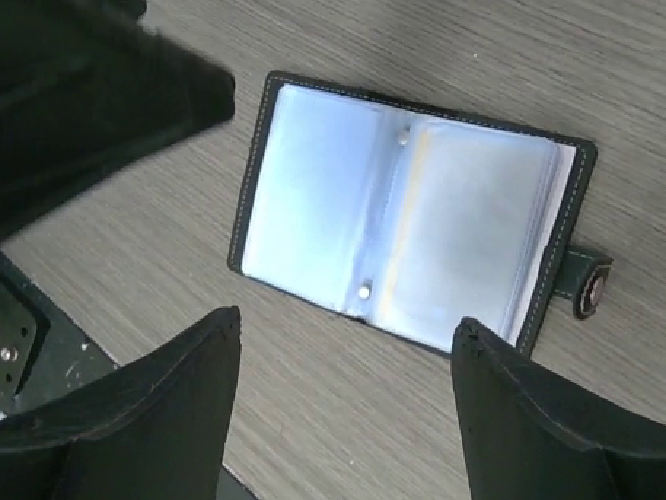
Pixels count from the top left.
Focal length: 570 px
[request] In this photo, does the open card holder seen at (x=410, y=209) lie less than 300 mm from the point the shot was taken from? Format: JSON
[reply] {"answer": true}
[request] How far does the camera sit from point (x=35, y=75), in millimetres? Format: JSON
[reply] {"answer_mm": 107}
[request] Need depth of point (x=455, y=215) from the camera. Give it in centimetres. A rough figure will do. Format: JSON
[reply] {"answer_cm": 24}
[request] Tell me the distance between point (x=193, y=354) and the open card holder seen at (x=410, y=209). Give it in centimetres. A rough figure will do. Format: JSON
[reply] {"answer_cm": 15}
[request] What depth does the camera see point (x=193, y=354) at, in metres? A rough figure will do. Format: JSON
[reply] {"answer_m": 0.11}
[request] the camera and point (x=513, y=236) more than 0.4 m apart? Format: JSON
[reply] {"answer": false}
